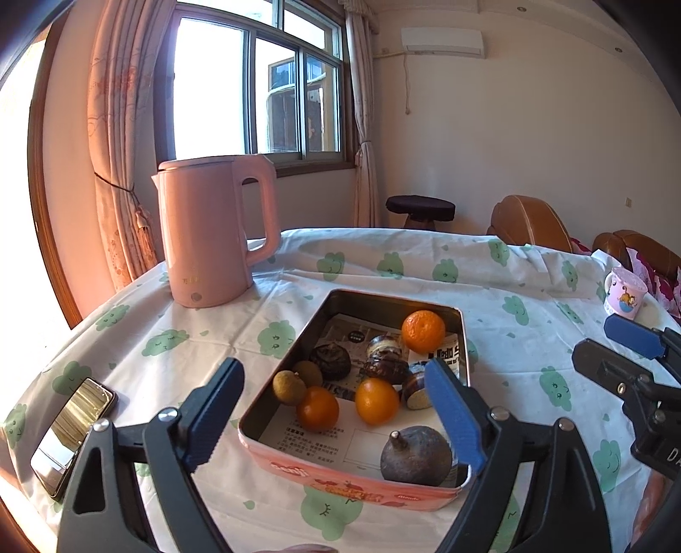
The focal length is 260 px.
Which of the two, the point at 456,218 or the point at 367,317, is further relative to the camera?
the point at 456,218

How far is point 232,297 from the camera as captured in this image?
1.216 ft

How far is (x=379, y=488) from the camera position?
0.114 metres

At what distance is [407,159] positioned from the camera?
7.323 feet

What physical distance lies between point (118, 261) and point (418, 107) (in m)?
2.600

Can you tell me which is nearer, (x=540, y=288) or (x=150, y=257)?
(x=540, y=288)

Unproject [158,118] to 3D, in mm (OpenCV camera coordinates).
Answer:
(-695, -685, 682)

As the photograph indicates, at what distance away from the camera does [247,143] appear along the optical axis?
123.6cm

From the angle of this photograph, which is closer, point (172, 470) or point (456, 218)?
point (172, 470)

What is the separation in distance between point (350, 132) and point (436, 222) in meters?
1.190

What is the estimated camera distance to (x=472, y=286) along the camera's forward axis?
1.230ft

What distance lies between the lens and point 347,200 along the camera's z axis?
7.303ft

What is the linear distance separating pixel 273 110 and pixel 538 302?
67.77 inches

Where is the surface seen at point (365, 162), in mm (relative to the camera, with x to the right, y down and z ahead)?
(293, -1159, 2126)

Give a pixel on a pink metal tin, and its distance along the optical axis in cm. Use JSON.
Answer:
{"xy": [353, 477], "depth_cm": 11.4}

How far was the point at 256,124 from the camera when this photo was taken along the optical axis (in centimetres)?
120.6

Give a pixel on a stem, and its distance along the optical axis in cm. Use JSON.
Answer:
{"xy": [398, 440], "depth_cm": 12.7}

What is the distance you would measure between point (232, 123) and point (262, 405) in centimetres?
146.7

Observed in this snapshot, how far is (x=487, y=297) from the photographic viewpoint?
35.2 centimetres

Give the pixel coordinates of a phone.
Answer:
(72, 434)

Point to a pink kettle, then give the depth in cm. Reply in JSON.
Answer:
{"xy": [213, 230], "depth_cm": 32.3}
